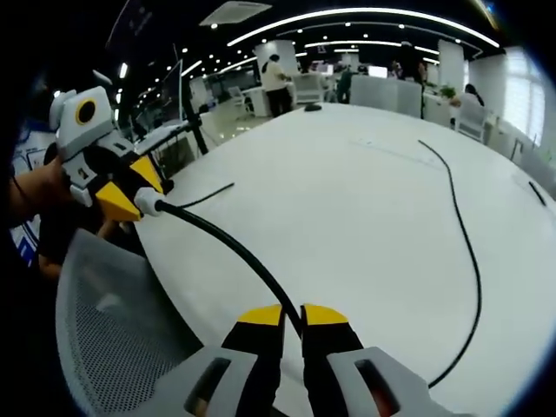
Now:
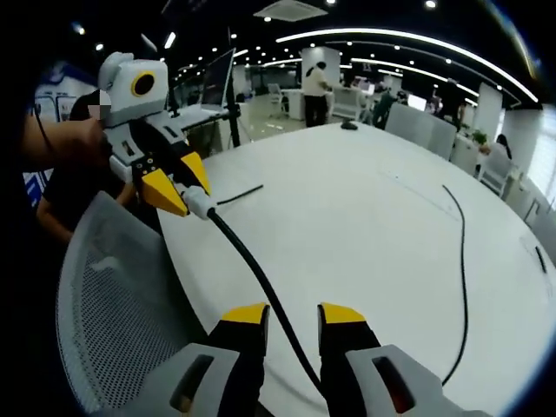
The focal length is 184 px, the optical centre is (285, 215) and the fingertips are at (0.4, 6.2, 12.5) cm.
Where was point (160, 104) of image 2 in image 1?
[106, 125]
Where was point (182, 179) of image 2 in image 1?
[133, 185]
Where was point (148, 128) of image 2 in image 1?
[99, 150]
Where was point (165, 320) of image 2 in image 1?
[162, 342]
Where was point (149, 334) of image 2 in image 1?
[148, 358]
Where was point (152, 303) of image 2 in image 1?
[147, 327]
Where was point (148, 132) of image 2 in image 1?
[100, 153]
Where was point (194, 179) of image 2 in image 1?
[143, 181]
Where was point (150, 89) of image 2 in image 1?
[93, 114]
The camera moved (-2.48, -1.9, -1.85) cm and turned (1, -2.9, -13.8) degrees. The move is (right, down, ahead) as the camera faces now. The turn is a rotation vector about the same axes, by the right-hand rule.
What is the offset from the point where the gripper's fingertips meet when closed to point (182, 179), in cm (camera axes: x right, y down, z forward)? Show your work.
In image 1: (133, 185)
Lens distortion: too large to triangulate
Depth by eye ≈ 15.2 cm
Right of the camera ≈ -9.7 cm
Down from the camera ≈ -3.4 cm
From the fingertips = (right, down, depth) − fingertips = (-9.7, -3.4, 15.2) − (0.4, 6.2, 12.5) = (-10.1, -9.6, 2.7) cm
Between the fingers? no
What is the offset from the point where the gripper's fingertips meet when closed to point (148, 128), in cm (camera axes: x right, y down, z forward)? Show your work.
In image 1: (99, 150)
Lens distortion: too large to triangulate
Depth by eye ≈ 14.2 cm
Right of the camera ≈ -14.9 cm
Down from the camera ≈ -9.6 cm
From the fingertips = (right, down, depth) − fingertips = (-14.9, -9.6, 14.2) − (0.4, 6.2, 12.5) = (-15.3, -15.8, 1.7) cm
Between the fingers? no
